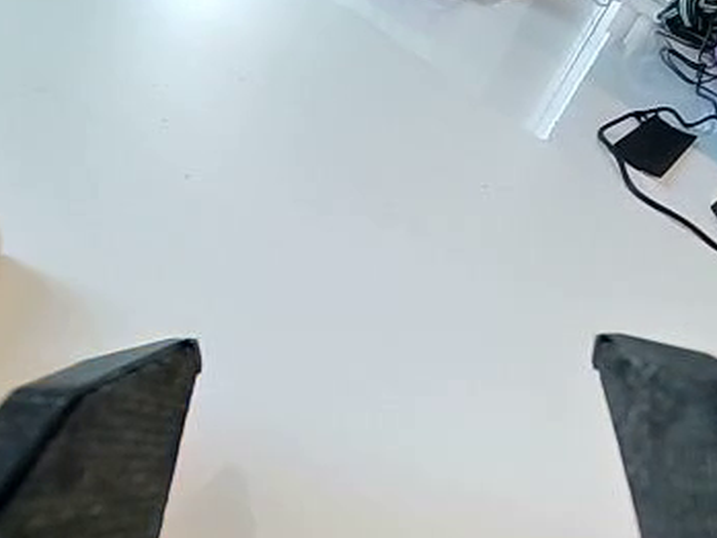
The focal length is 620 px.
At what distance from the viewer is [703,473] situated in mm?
64

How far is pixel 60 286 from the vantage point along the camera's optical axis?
0.211m

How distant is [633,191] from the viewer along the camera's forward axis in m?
0.433

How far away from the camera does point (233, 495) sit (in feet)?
0.569

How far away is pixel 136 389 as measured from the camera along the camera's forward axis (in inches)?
3.28

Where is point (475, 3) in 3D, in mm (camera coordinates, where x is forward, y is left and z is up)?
(631, -117, 263)

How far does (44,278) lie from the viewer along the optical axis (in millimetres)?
211

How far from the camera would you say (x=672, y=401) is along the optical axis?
0.072 meters

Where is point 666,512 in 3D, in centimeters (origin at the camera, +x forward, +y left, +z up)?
(7.4, -3.9, -3.1)

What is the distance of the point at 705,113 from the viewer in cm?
64.9

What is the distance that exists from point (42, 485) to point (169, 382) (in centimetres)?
3.2

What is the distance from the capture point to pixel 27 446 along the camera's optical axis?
6.5 centimetres

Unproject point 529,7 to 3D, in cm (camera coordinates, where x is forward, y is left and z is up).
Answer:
(69.6, -18.9, 28.8)
